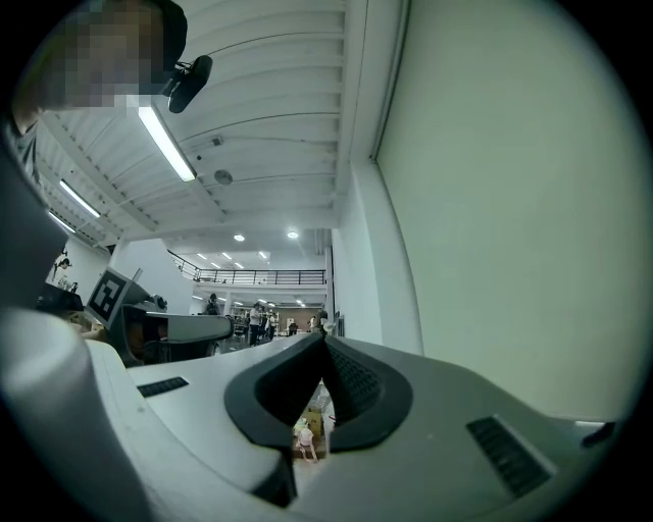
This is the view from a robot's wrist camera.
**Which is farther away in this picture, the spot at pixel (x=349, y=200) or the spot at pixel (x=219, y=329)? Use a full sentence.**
Comparing the spot at pixel (x=219, y=329) and the spot at pixel (x=349, y=200), the more distant object is the spot at pixel (x=349, y=200).

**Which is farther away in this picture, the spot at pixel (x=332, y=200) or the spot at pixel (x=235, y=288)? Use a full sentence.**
Comparing the spot at pixel (x=235, y=288) and the spot at pixel (x=332, y=200), the more distant object is the spot at pixel (x=235, y=288).

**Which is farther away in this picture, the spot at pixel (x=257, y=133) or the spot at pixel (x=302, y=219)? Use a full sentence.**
Comparing the spot at pixel (x=302, y=219) and the spot at pixel (x=257, y=133), the more distant object is the spot at pixel (x=302, y=219).

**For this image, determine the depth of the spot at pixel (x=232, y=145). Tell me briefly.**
The depth of the spot at pixel (x=232, y=145) is 1.22 m.

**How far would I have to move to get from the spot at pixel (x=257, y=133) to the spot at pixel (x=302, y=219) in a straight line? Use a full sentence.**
distance from the spot at pixel (x=257, y=133) to the spot at pixel (x=302, y=219) is roughly 1.28 m

